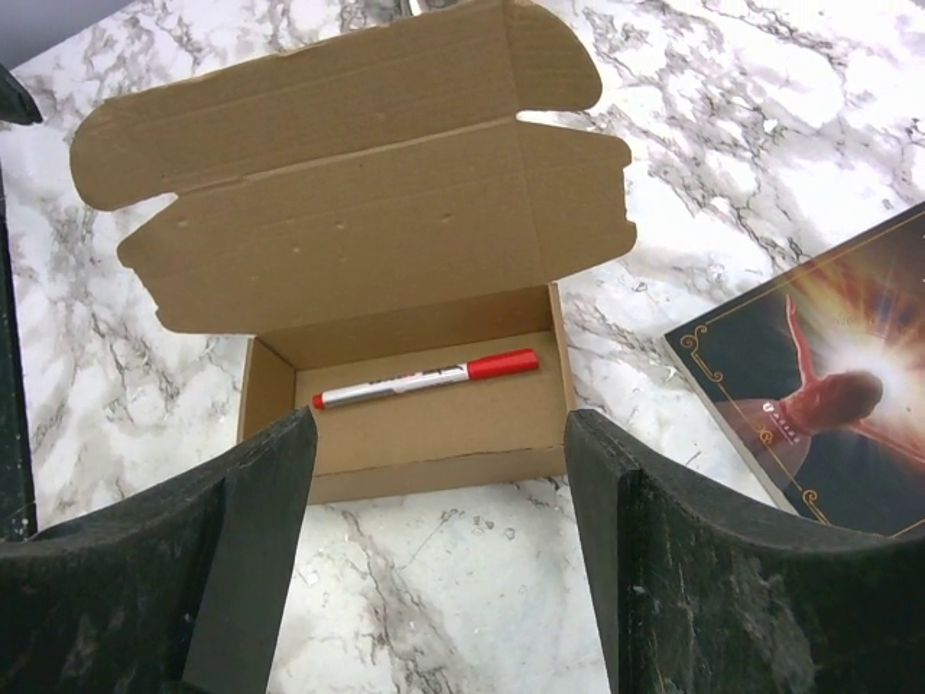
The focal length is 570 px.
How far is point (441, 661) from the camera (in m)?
0.284
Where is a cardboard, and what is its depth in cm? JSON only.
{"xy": [370, 217], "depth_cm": 28.2}
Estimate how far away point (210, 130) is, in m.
0.253
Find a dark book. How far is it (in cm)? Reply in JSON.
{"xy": [807, 367], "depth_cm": 29.5}
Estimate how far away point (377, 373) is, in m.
0.363
